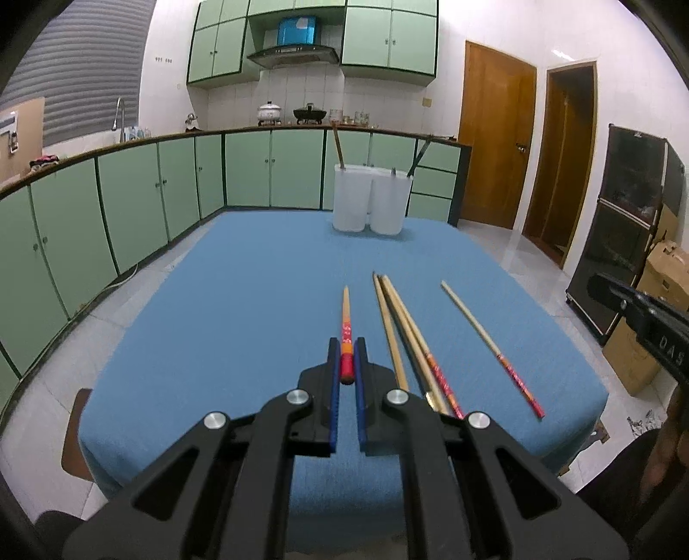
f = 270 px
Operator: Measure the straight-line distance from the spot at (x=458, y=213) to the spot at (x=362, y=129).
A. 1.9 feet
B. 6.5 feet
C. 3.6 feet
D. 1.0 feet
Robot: C
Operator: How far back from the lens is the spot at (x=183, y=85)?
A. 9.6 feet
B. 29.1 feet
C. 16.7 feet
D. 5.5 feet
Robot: D
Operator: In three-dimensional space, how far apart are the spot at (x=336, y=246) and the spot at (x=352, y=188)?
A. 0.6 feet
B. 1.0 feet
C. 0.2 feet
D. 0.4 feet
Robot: D
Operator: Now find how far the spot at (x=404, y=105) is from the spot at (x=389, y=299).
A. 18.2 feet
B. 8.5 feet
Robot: B
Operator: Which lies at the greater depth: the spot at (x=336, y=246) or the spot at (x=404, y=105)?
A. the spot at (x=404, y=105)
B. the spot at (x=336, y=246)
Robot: A
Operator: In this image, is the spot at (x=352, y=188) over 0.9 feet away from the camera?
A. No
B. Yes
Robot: B
